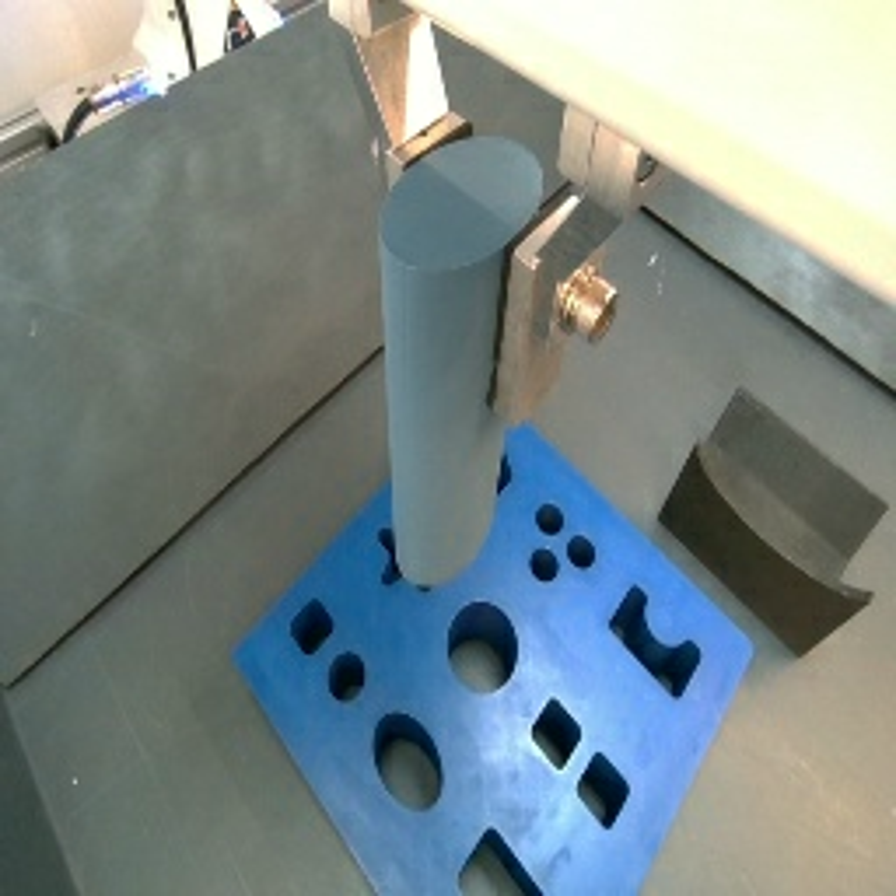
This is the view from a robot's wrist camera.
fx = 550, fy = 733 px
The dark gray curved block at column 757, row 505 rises 6.4 cm from the work surface.
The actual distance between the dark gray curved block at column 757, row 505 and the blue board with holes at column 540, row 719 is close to 22.1 cm.
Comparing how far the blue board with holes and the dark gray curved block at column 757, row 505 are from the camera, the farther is the dark gray curved block.
